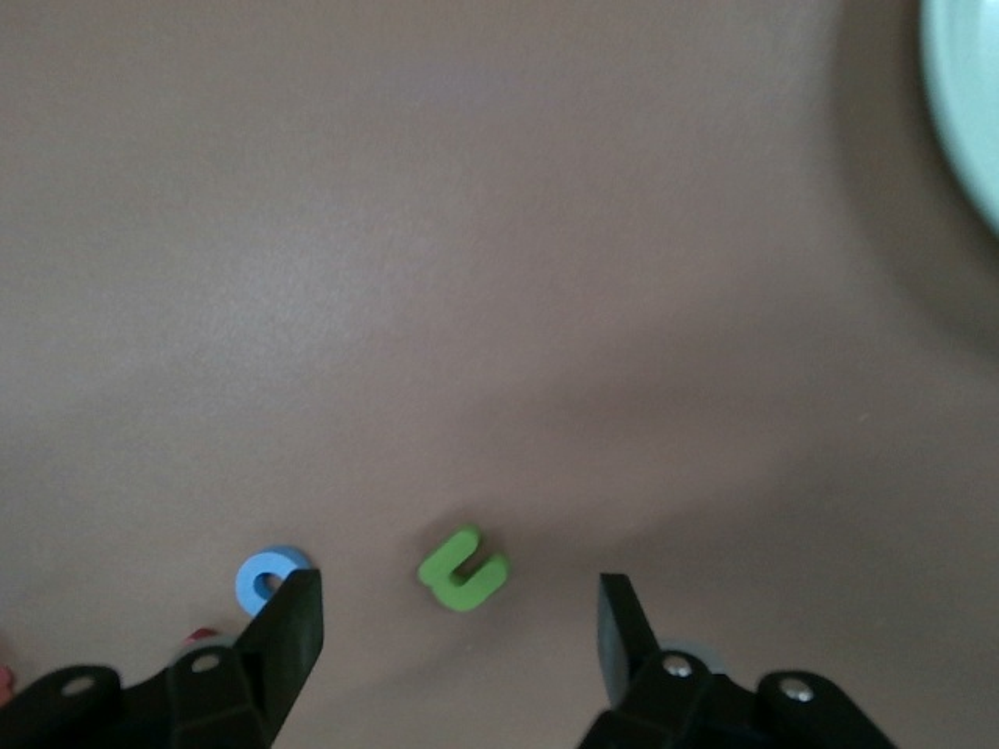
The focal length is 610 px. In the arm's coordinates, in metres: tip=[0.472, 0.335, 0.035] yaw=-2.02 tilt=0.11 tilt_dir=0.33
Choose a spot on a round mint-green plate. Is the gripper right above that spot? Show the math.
Round mint-green plate: at (959, 27)
Where the gripper would land: (478, 549)
Error right in the image ≈ 0.144 m
Error up in the image ≈ 0.159 m
Image right, in the arm's axes = (cos(yaw), sin(yaw)) = (cos(-2.02), sin(-2.02)) = (-0.434, -0.901)
Image up, in the arm's axes = (-sin(yaw), cos(yaw)) = (0.901, -0.434)
Move = error right * image right + error up * image up = 0.144 * (-0.434, -0.901) + 0.159 * (0.901, -0.434) = (0.081, -0.199) m
Target = tip + move = (0.472, 0.335) + (0.081, -0.199) = (0.553, 0.136) m
Distance to move = sqrt(0.081^2 + (-0.199)^2) = 0.215 m
Lined up (within 0.02 m)? 0.215 >= 0.02, so no
